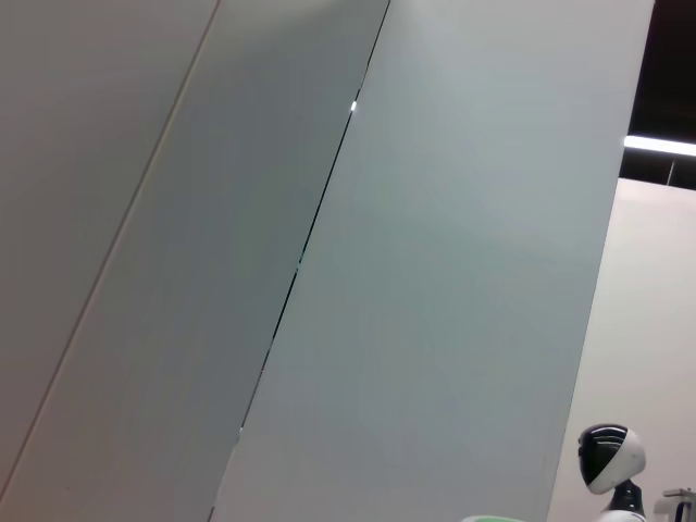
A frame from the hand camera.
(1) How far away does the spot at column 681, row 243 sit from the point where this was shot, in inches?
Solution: 112.8 in
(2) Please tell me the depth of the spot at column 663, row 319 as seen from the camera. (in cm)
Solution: 274.8 cm
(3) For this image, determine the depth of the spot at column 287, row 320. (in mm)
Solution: 932 mm
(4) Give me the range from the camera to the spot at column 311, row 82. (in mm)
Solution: 860 mm
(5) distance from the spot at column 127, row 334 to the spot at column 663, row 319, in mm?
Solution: 2633 mm
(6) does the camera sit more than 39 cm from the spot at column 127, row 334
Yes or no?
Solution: yes
